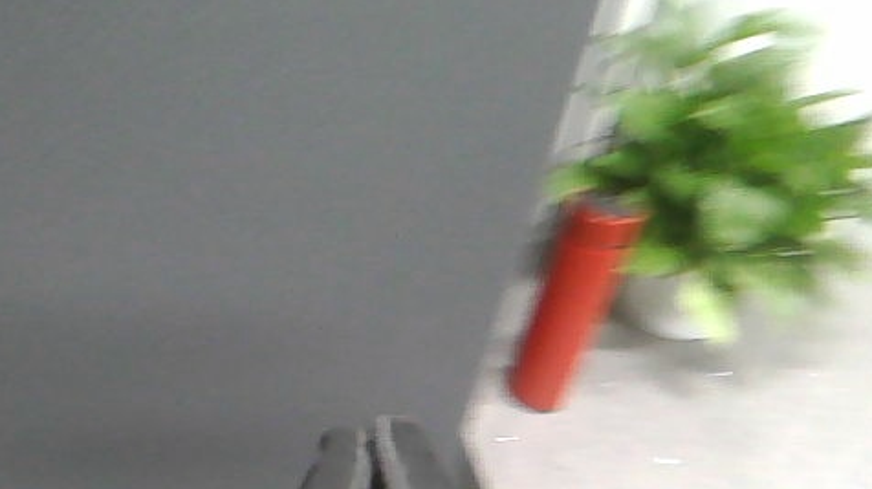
[request] The red bottle width? Roughly is fine.
[reply] 6 cm
